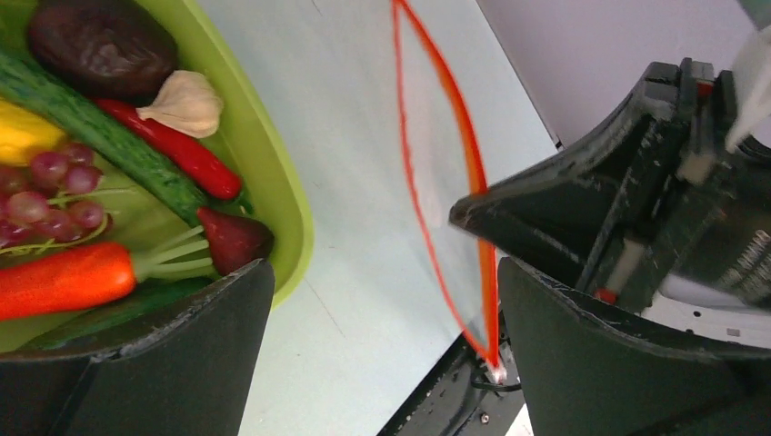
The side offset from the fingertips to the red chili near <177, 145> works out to 15.9cm to the left.
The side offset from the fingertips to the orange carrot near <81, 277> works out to 19.7cm to the left.
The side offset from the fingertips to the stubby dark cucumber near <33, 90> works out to 21.6cm to the left.
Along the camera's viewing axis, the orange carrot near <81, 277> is 25.0cm out.
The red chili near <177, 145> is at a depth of 29.8cm.
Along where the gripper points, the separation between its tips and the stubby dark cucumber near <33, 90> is 13.3cm.
